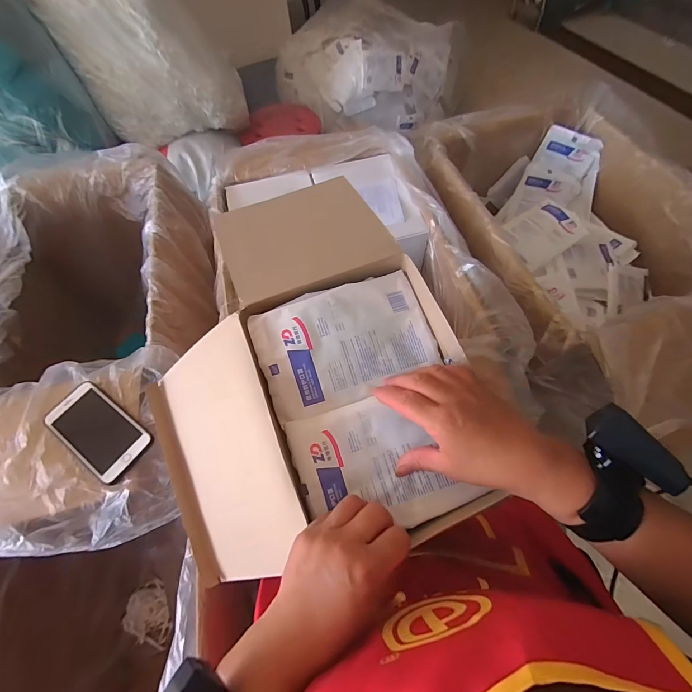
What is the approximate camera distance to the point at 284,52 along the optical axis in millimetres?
1636

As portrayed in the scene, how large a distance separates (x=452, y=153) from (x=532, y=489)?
0.827 metres

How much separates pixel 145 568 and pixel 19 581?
0.381 meters

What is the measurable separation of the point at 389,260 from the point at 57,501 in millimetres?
521

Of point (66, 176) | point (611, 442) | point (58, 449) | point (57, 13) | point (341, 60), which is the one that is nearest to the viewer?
point (611, 442)

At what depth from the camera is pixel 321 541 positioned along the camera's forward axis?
28.4cm

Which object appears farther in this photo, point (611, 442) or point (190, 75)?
point (190, 75)

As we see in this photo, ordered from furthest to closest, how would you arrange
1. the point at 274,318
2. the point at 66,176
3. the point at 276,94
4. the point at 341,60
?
the point at 276,94
the point at 341,60
the point at 66,176
the point at 274,318

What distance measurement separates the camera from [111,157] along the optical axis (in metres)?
0.873

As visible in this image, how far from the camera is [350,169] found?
0.818 m

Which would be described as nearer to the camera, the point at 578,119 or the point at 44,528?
the point at 44,528

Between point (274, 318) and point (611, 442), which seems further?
point (274, 318)

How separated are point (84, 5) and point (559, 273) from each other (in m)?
1.427

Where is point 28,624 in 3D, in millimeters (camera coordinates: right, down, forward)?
(-543, 477, 609)

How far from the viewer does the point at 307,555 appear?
11.04 inches

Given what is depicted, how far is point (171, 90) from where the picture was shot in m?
1.131

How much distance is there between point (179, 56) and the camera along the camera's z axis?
3.668ft

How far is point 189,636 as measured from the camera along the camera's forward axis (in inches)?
15.87

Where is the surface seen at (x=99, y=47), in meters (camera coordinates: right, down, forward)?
(-0.719, -0.870, 1.037)

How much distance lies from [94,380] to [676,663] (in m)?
0.675

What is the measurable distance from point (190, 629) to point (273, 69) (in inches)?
85.97

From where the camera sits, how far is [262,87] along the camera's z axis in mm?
1795

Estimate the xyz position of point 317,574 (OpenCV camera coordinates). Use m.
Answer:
(-0.021, 0.173, 0.269)
